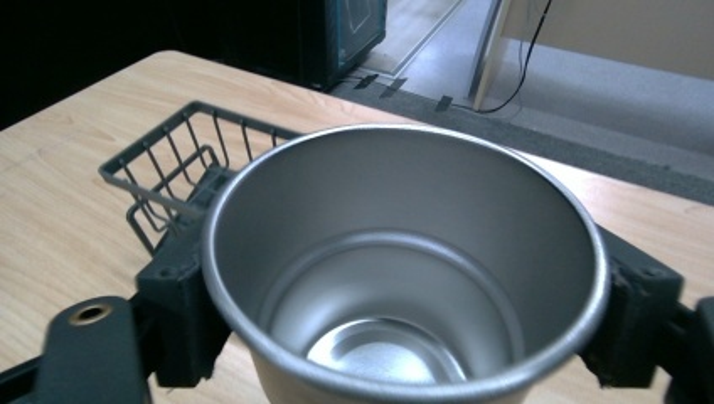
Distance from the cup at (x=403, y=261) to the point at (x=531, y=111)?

approx 1831mm

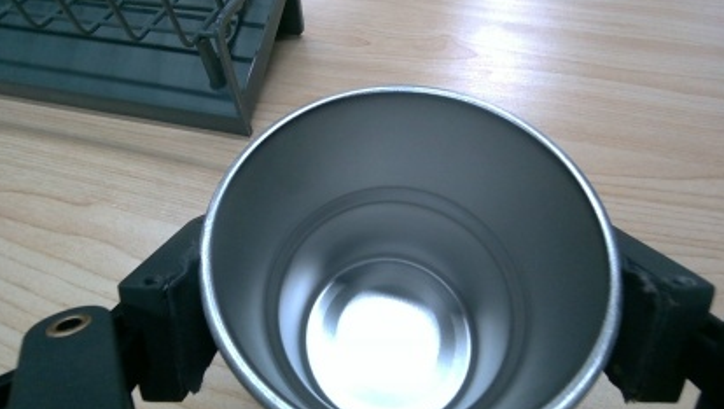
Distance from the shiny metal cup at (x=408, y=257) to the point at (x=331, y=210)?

approx 33mm

